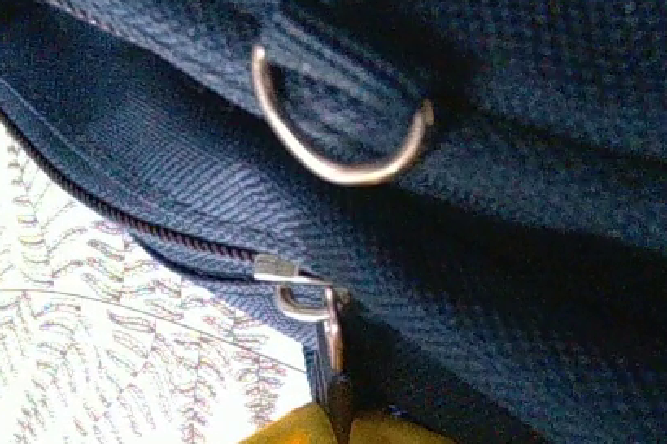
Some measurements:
Input: Suppose the bag located at 596,280 gets nudged to the left in the picture; would it end up more centred?
Output: Yes
Input: Hit the bag located at 596,280 from its right side, as seen in the image: would it move toward the picture's middle?
Output: Yes
